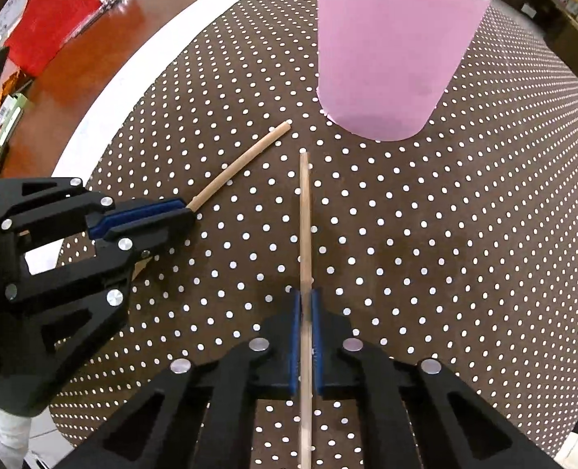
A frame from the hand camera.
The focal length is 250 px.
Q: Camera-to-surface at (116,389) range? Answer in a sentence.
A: In this image, the depth of the surface at (116,389) is roughly 15.7cm.
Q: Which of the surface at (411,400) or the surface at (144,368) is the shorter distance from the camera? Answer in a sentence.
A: Of the surface at (411,400) and the surface at (144,368), the shallower in depth is the surface at (411,400).
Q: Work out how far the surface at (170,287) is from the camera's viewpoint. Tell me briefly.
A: The camera is separated from the surface at (170,287) by 17.0cm.
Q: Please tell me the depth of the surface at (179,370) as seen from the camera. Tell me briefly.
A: The camera is separated from the surface at (179,370) by 6.9cm.
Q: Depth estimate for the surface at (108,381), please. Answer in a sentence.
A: In camera coordinates, the surface at (108,381) has a depth of 15.9cm.
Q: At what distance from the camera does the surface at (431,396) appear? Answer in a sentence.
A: Looking through the camera, the surface at (431,396) is about 5.3cm away.
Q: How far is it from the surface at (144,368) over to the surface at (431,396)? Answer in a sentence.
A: The direct distance between the surface at (144,368) and the surface at (431,396) works out to 20.0cm.
